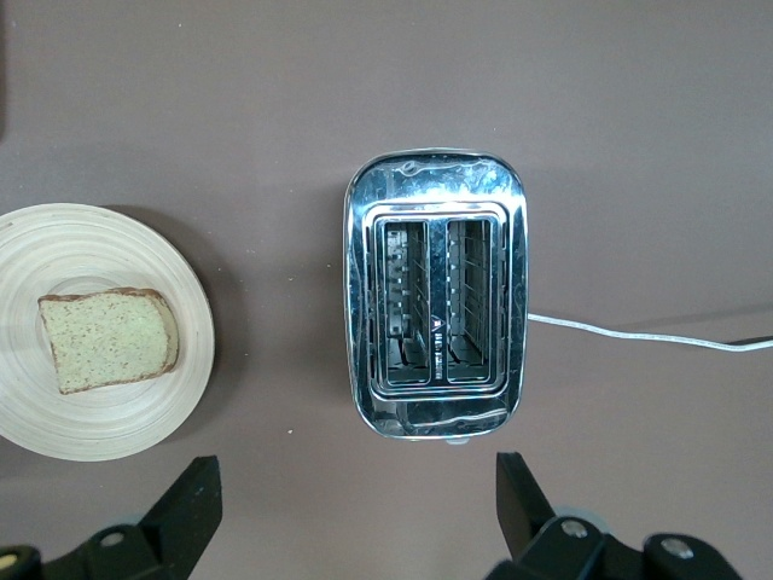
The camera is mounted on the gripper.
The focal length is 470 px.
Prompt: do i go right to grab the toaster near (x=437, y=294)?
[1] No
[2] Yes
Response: 2

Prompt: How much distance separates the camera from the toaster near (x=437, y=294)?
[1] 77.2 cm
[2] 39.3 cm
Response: 2

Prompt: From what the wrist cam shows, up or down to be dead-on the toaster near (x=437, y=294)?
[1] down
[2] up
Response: 2

